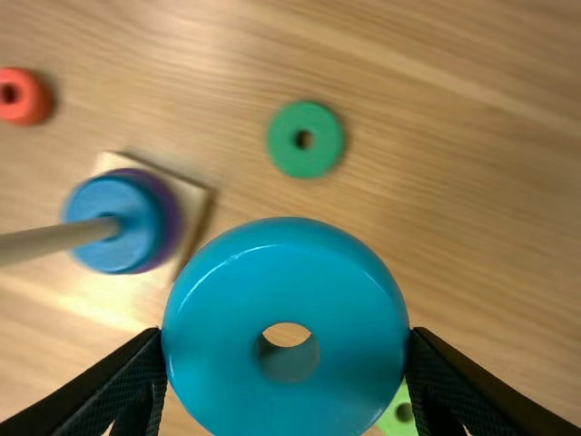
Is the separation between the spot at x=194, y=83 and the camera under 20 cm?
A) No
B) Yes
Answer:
A) No
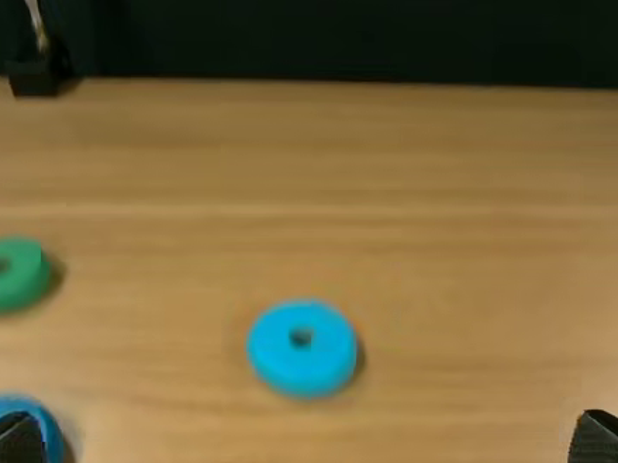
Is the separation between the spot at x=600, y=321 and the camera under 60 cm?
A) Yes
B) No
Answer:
A) Yes
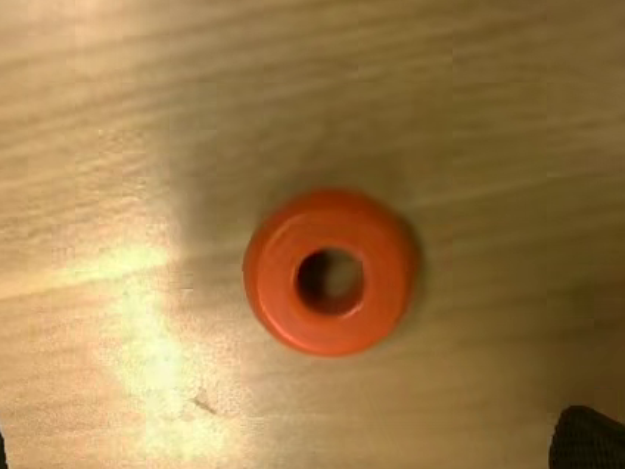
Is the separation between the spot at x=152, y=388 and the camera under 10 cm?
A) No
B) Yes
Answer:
A) No
